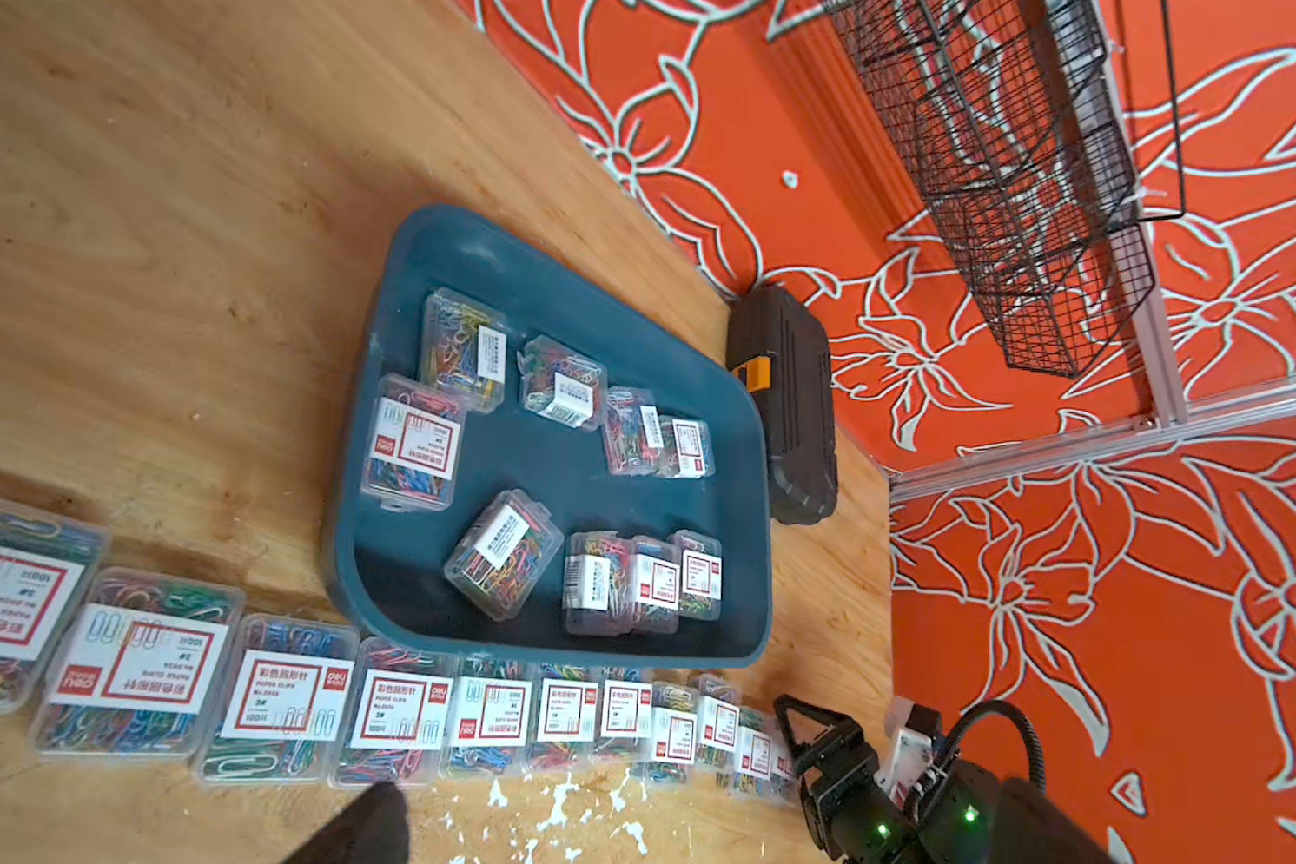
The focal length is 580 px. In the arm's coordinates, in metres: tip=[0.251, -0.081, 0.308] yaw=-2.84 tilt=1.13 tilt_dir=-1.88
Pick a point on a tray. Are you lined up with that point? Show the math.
Tray: at (384, 551)
Where the gripper would land if lowered vertically: (231, 754)
Error right in the picture: about 0.056 m
Error up in the picture: about 0.099 m
Picture right, in the arm's axes = (cos(yaw), sin(yaw)) = (cos(-2.84), sin(-2.84)) = (-0.955, -0.297)
Picture up, in the arm's axes = (-sin(yaw), cos(yaw)) = (0.297, -0.955)
Move = error right * picture right + error up * picture up = 0.056 * (-0.955, -0.297) + 0.099 * (0.297, -0.955) = (-0.024, -0.111) m
Target = tip + move = (0.251, -0.081) + (-0.024, -0.111) = (0.227, -0.192) m
Length of the move = sqrt((-0.024)^2 + (-0.111)^2) = 0.114 m
Lined up (within 0.02 m)? 0.114 >= 0.02, so no
